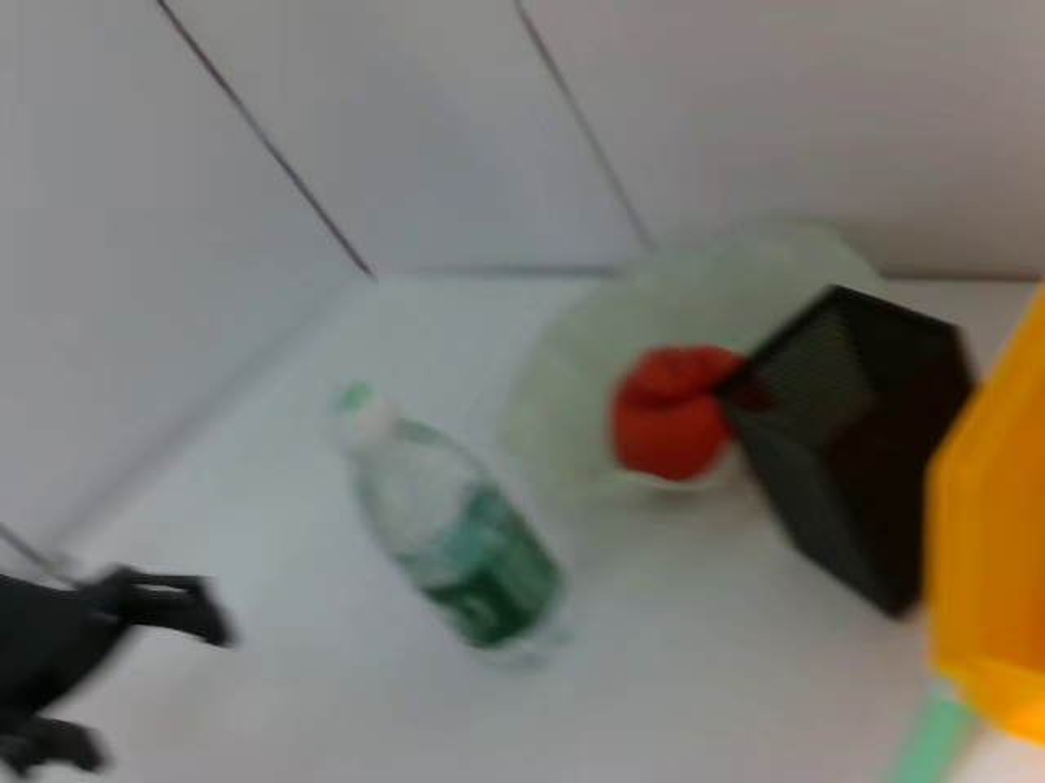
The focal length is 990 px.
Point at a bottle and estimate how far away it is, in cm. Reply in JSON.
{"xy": [441, 517], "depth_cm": 43.7}
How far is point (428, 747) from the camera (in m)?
0.495
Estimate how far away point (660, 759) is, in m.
0.424
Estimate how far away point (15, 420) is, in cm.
86.4
